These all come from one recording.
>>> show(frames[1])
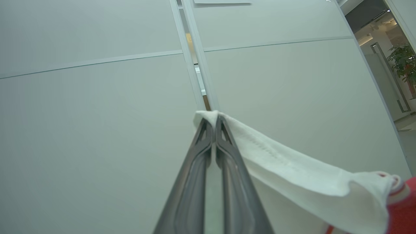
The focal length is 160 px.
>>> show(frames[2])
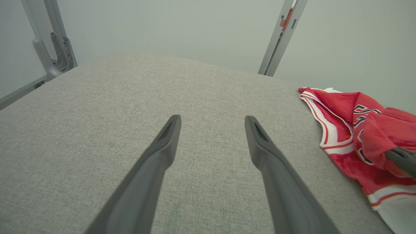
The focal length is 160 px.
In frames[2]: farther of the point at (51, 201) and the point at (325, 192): The point at (325, 192)
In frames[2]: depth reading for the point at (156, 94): 276 mm
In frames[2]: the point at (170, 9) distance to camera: 634 mm
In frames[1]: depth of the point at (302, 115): 692 mm
